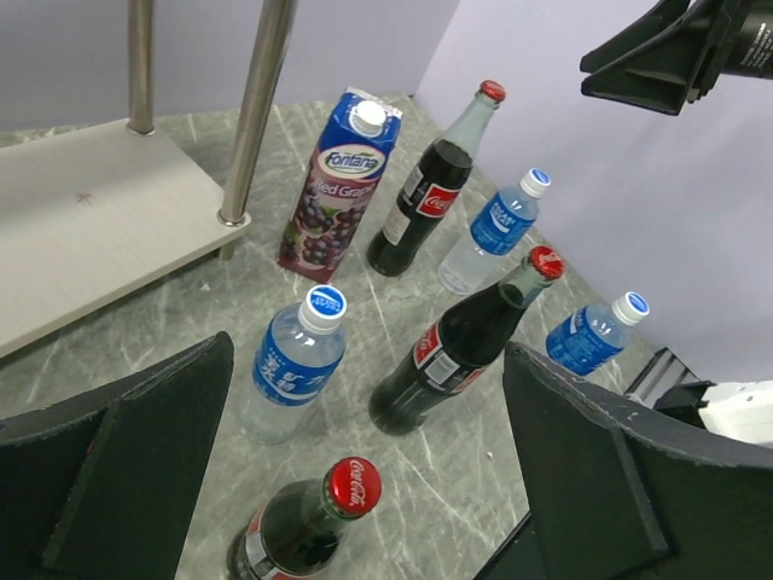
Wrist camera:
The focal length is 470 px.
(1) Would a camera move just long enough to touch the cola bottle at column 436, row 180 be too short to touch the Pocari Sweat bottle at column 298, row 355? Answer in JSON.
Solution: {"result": "no"}
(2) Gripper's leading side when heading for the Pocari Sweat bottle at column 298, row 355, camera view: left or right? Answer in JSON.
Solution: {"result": "left"}
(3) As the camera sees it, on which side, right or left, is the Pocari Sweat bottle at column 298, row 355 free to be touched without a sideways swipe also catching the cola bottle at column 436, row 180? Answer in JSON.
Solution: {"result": "left"}
